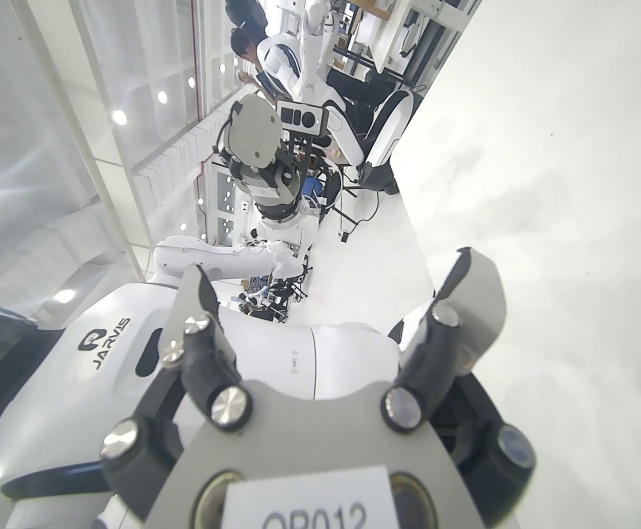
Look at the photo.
In camera coordinates, the spot at pixel (x=83, y=296) has a depth of 3.707 metres.
From where the picture was taken, the spot at pixel (x=164, y=316) is about 0.359 metres away.
The range from the camera to the spot at pixel (x=89, y=186) is 3.466 metres.
In this photo, of the spot at pixel (x=130, y=98) and the spot at pixel (x=484, y=328), the more distant one is the spot at pixel (x=130, y=98).
Measured in 3D, the distance from the spot at pixel (x=77, y=392) to the spot at pixel (x=484, y=328) is 0.437 metres.
